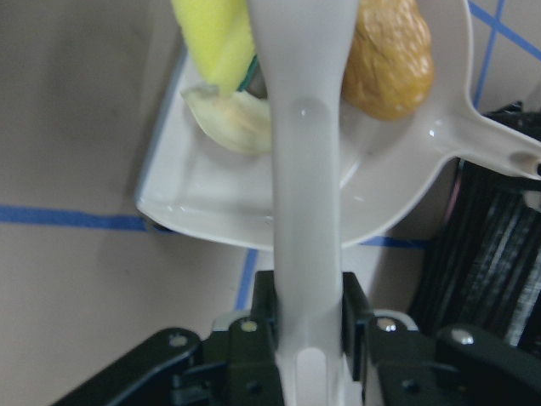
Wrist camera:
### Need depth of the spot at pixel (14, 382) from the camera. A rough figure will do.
232 millimetres

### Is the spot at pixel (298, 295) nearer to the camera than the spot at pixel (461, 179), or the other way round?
the spot at pixel (298, 295)

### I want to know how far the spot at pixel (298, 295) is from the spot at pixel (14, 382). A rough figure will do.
200 millimetres

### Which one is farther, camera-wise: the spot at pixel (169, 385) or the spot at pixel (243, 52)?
the spot at pixel (243, 52)

